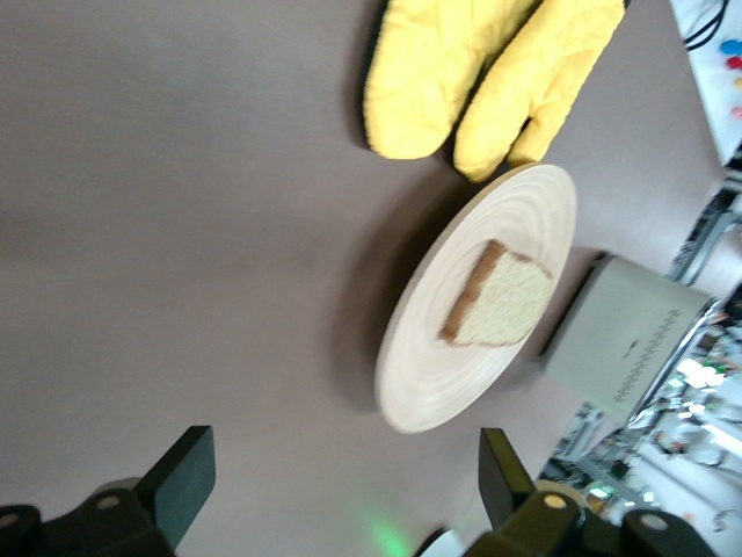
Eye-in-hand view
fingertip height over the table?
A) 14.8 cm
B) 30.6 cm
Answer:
A) 14.8 cm
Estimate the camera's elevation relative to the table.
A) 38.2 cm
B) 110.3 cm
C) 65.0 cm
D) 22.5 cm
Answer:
D) 22.5 cm
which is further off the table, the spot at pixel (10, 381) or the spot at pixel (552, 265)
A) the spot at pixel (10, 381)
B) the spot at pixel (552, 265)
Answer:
B) the spot at pixel (552, 265)
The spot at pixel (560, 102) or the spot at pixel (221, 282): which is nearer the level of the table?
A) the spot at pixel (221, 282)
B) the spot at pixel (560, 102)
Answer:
A) the spot at pixel (221, 282)
